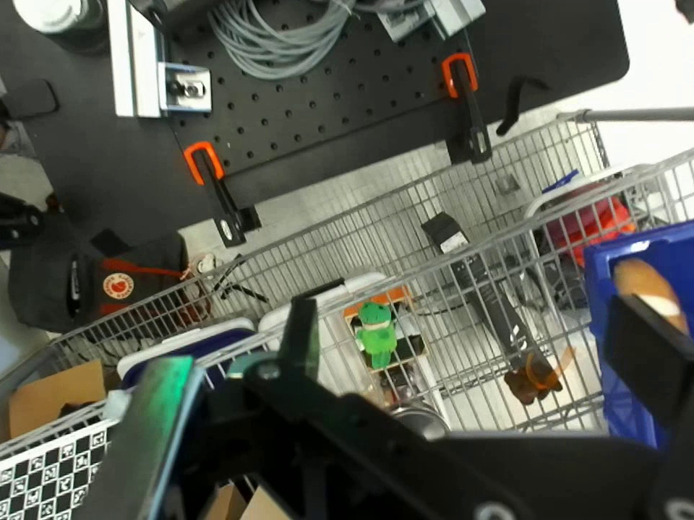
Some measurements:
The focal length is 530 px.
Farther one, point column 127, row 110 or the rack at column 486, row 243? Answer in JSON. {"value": "rack at column 486, row 243"}
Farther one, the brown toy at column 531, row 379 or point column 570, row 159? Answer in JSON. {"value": "point column 570, row 159"}
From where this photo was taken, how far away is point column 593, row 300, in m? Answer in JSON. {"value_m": 0.575}
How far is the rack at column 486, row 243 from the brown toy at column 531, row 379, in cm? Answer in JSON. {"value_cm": 16.9}
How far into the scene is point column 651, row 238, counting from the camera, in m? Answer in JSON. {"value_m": 0.542}
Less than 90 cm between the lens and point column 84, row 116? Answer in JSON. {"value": true}
